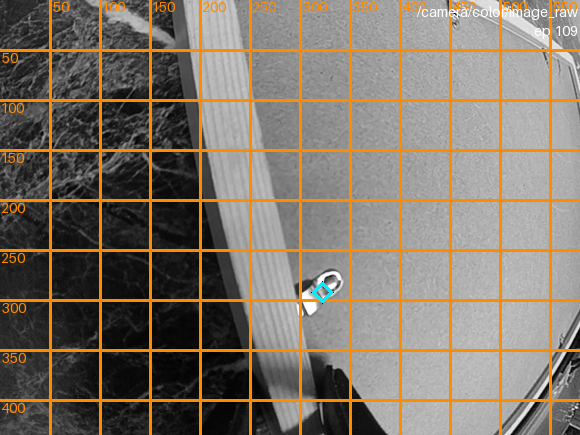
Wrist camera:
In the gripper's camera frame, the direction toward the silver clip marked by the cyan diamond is up.
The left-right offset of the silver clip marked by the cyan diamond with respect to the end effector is 0.4 inches to the right.
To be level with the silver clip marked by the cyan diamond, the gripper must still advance 0.6 inches.
